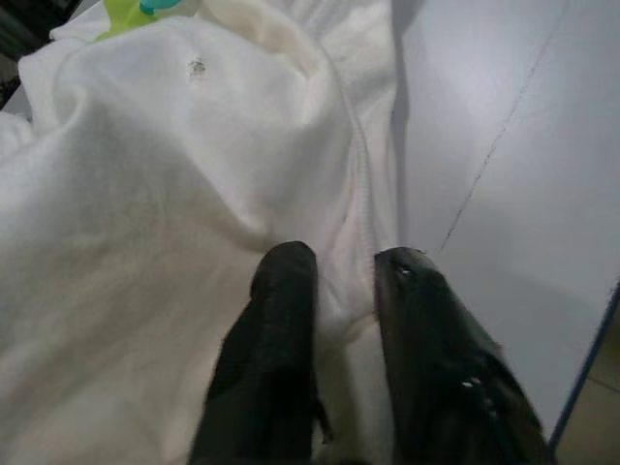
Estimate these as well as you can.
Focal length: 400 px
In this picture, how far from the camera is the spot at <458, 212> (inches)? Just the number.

4.5

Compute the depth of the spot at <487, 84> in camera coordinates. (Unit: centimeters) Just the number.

13.0

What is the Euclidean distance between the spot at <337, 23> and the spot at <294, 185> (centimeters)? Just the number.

8.0

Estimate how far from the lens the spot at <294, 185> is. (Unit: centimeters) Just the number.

11.1

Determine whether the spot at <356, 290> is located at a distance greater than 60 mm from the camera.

Yes.

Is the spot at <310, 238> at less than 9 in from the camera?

Yes.

